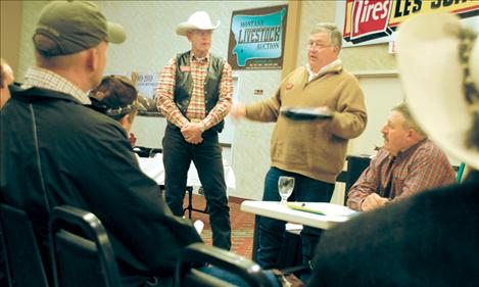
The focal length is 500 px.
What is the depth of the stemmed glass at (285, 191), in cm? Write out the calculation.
Opposite edges: (286, 176), (285, 204)
True span ~ 13.3 cm
Span in the image = sqrt((286 - 285)**2 + (204 - 176)**2) = 28 px
Depth = focal length * true span / span in the image = 500 * 13.3 / 28 = 237.5 cm
